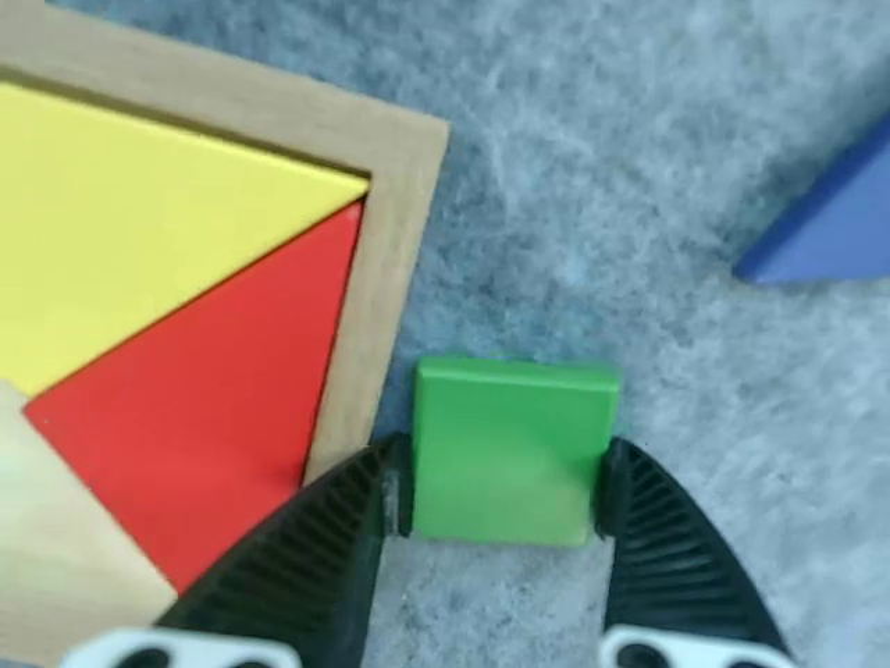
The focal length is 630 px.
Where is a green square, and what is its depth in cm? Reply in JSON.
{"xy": [511, 434], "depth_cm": 10.9}
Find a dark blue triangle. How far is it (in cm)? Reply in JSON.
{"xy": [832, 237], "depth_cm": 9.6}
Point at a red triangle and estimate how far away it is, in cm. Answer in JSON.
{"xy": [184, 427], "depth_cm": 11.0}
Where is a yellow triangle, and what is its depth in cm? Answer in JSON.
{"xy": [128, 212], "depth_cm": 9.6}
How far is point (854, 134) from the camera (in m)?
0.099
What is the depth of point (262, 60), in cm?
9.8
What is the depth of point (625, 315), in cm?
11.0
